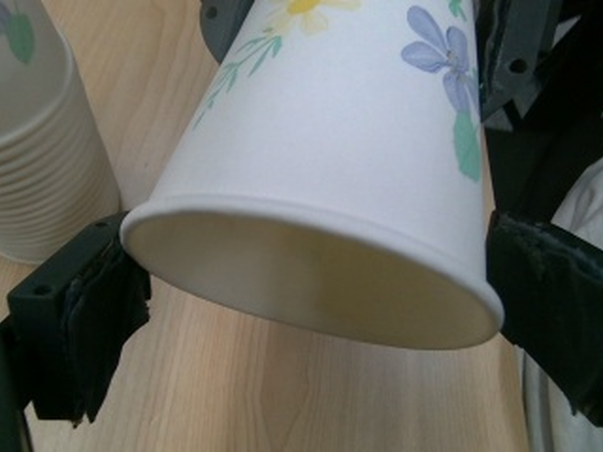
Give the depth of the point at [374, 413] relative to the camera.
20 centimeters.
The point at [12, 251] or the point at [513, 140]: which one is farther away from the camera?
The point at [513, 140].
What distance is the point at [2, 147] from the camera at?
13 centimeters.
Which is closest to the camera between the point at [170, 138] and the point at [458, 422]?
The point at [458, 422].
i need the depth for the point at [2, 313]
18 centimeters.
